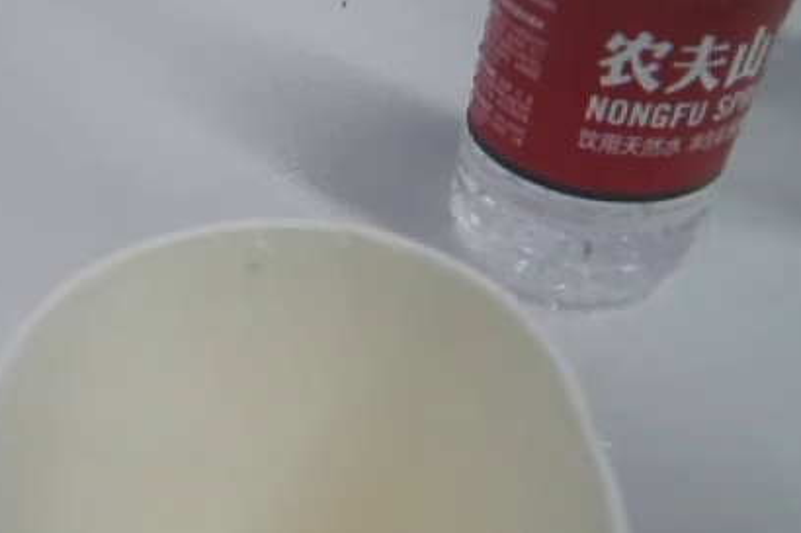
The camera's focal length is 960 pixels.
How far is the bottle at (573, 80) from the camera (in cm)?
21.3
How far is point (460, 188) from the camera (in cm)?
25.5
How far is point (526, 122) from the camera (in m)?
0.223
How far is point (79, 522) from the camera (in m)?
0.127
